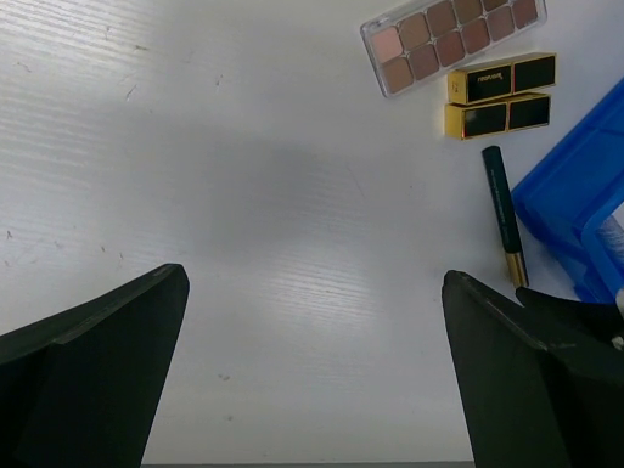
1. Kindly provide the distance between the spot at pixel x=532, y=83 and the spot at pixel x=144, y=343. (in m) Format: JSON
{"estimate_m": 0.311}
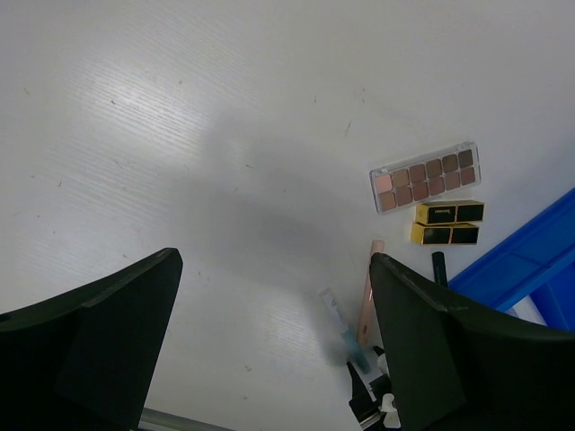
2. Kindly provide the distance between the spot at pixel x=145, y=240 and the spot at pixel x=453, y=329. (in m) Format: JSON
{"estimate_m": 0.332}
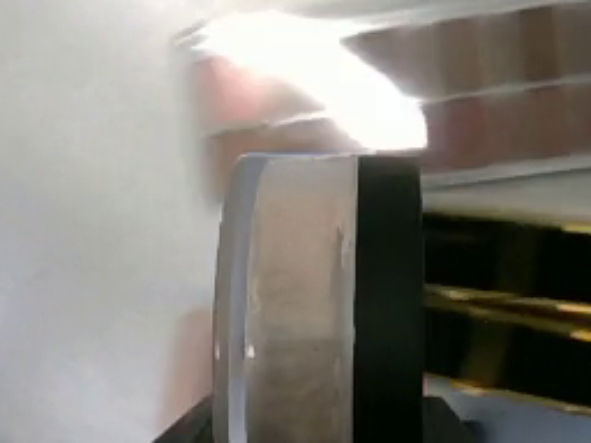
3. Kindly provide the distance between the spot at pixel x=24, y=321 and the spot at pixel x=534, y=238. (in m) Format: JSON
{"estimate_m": 0.155}
